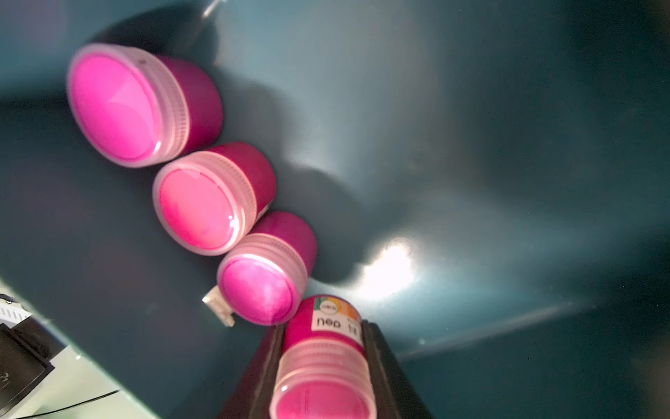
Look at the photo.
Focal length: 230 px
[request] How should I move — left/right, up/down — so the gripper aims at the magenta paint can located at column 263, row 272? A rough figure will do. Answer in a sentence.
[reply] I'd say 0.03 m to the left and 0.02 m up.
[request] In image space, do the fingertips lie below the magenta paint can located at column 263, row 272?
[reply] Yes.
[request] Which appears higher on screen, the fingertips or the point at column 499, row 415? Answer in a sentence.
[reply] In the picture, the fingertips appear higher than the point at column 499, row 415.
